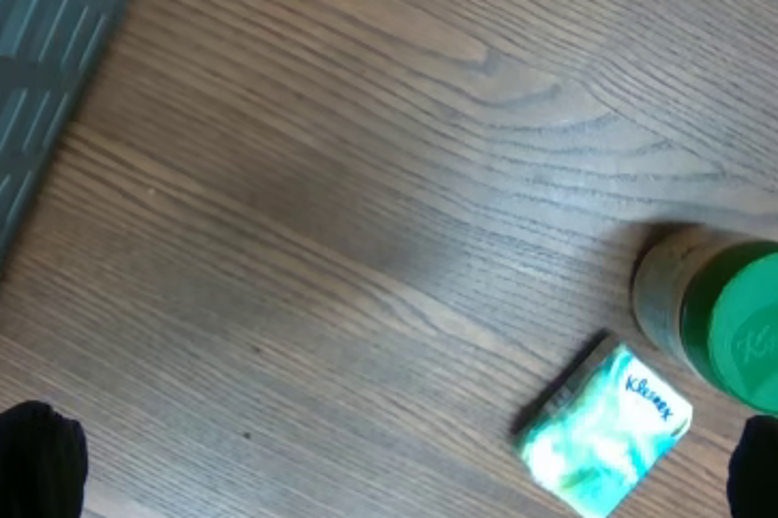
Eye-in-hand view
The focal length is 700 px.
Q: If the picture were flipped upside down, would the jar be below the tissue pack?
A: yes
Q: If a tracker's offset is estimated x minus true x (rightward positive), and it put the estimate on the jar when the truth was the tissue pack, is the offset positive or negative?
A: positive
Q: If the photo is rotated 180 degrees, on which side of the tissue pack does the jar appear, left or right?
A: left
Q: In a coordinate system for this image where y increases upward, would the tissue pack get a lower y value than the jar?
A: yes
